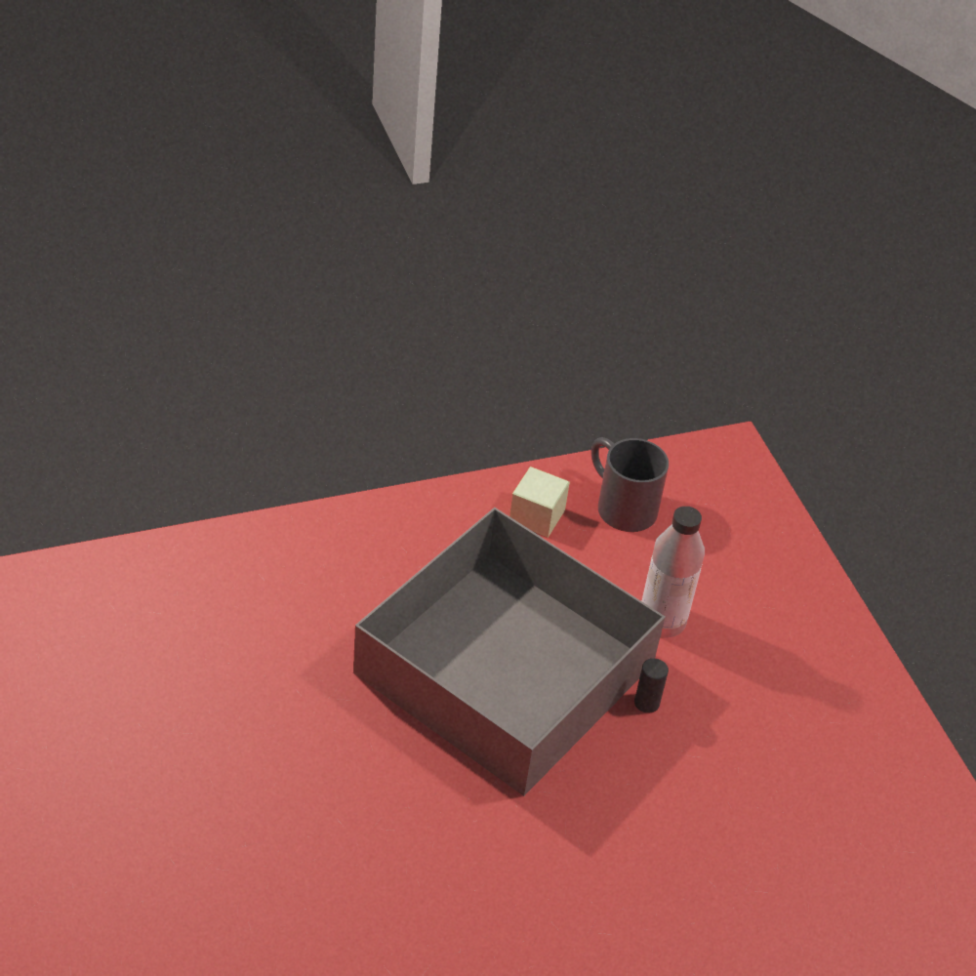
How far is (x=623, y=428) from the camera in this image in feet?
10.536

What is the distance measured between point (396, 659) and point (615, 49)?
274.1 cm

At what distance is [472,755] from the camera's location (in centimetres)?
175.4

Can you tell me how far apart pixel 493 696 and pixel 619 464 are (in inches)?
13.94

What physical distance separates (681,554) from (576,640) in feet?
0.532

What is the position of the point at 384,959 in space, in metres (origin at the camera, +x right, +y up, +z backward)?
(-0.097, -0.441, -1.591)

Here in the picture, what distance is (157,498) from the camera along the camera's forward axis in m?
2.988

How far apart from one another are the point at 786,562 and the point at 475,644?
0.393 m

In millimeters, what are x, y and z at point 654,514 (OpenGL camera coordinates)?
(195, -32, -1999)

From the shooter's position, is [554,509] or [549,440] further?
[549,440]

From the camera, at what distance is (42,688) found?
5.823ft

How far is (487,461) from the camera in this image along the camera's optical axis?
10.239 feet

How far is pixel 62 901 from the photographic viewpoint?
5.268 ft

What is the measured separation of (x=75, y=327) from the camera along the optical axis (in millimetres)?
3282

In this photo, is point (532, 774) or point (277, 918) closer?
point (277, 918)

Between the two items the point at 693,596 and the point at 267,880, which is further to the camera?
the point at 693,596

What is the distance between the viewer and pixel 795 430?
10.656 feet

